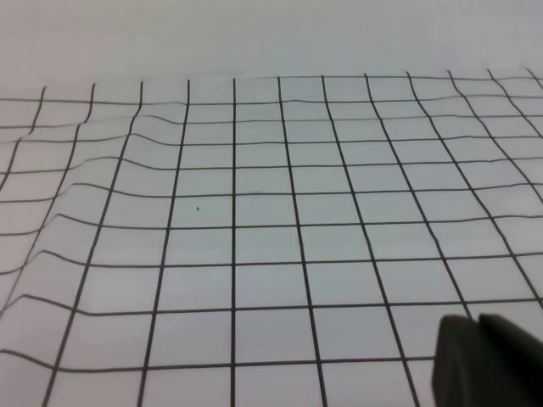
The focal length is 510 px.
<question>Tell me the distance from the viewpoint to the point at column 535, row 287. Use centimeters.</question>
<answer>Around 34.3 centimeters</answer>
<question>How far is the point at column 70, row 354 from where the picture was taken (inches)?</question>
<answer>Around 11.3 inches</answer>
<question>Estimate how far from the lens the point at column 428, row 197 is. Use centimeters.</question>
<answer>Around 41.6 centimeters</answer>
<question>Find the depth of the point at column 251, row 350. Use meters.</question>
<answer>Around 0.294 meters</answer>
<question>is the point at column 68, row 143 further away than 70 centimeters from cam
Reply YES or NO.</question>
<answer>NO</answer>
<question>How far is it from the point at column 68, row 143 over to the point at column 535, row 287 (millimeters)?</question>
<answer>Around 380 millimeters</answer>
